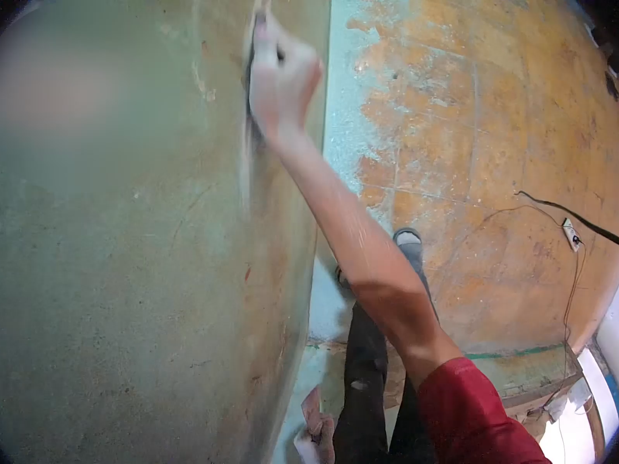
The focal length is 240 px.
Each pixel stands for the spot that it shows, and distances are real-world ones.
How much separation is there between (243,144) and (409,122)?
0.75 meters

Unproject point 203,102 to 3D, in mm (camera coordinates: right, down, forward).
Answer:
(-72, -91, 135)

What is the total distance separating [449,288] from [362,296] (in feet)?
3.01

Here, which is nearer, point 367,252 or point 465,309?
point 367,252

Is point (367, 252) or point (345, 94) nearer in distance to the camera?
point (367, 252)

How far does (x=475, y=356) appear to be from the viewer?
996 mm

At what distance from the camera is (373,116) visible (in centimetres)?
75.8

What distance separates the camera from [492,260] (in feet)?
2.83

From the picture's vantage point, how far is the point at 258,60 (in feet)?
0.56

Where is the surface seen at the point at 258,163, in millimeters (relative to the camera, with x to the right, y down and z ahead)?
(-56, -77, 254)

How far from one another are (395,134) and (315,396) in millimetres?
822

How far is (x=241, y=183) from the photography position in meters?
0.22

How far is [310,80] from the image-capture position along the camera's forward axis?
7.53 inches

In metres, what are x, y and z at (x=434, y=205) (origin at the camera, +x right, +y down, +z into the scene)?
(0.482, -0.108, 0.828)

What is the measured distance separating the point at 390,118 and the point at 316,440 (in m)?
0.93

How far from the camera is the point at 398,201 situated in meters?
0.85

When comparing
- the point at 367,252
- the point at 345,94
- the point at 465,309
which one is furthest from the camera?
the point at 465,309

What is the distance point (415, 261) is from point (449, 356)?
2.222 ft

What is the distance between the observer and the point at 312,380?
0.89 m

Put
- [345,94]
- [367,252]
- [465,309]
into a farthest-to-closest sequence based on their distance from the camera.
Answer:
[465,309]
[345,94]
[367,252]

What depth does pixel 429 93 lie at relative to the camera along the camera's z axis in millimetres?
685

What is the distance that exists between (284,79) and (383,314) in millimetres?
256

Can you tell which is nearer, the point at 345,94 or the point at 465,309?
the point at 345,94
